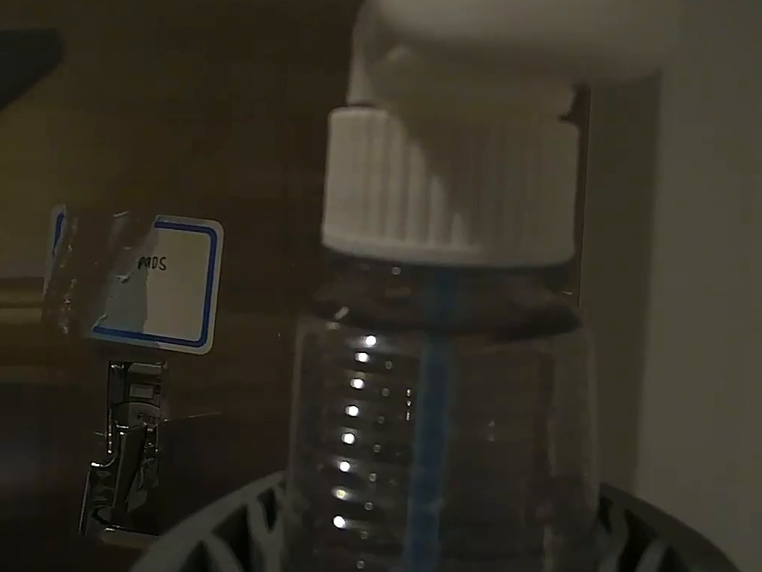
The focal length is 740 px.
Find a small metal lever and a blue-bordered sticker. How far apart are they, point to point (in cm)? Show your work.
Small metal lever: pixel (123, 455), depth ~ 33.0 cm
Blue-bordered sticker: pixel (159, 288), depth ~ 32.6 cm
Difference across the image ~ 7.9 cm
Depth difference = 33.0 - 32.6 = 0.4 cm
Distance = sqrt(difference across the image**2 + depth difference**2) = sqrt(7.9**2 + 0.4**2) = 7.9 cm
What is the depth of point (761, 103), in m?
0.35
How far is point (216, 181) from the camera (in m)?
0.32
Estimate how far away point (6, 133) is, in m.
0.33
